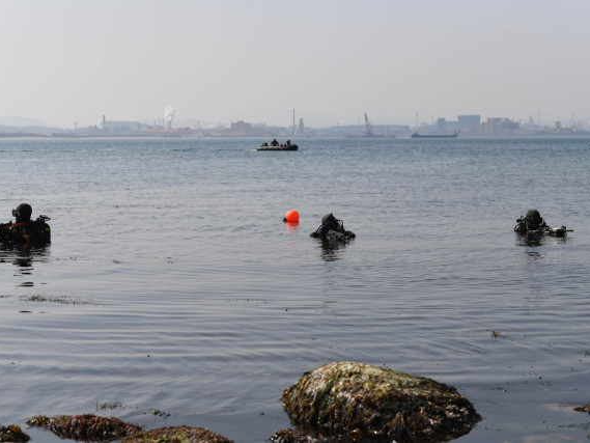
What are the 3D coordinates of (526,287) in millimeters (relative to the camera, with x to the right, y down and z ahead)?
(4878, 1400, 14723)

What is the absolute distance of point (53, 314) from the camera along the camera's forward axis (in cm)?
1204

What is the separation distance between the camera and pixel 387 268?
17.5 m

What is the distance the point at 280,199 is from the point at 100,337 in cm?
2902

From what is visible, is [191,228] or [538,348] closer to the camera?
[538,348]

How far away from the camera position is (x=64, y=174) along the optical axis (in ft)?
215

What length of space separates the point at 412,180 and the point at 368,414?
49978 mm

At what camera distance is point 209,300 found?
44.0ft

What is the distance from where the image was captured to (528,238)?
23.2 m

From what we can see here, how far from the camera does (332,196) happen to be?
4112 cm

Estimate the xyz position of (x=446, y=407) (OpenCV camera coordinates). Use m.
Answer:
(1.52, 1.87, 7.02)

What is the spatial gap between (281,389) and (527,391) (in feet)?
9.25

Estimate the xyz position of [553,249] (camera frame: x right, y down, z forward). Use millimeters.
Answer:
(7692, 835, 20791)

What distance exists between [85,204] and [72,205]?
0.75m

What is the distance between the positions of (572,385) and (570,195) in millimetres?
35339

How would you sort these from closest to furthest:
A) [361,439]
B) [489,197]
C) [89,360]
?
1. [361,439]
2. [89,360]
3. [489,197]

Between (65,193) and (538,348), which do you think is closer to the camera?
(538,348)

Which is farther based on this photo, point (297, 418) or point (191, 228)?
point (191, 228)

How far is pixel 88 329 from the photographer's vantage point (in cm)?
1097

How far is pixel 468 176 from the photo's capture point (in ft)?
194

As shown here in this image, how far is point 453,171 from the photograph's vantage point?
223ft

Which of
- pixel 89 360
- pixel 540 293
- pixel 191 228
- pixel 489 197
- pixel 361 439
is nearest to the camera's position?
pixel 361 439

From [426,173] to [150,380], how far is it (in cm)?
5857
